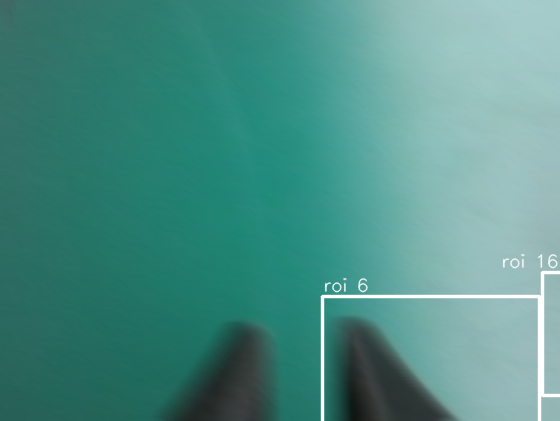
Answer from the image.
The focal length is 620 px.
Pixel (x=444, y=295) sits 13.0 inches from the camera.
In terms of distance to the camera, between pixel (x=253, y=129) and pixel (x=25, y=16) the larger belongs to pixel (x=25, y=16).
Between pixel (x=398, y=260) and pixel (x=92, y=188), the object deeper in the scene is pixel (x=92, y=188).
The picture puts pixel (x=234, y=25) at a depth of 16.6 inches.
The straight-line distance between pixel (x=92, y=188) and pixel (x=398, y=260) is 7.7 inches.
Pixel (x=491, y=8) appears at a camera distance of 15.3 inches.
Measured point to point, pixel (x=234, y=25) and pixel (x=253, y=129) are 3.2 inches apart.
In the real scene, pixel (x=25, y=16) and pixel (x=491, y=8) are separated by 12.8 inches, point to point.
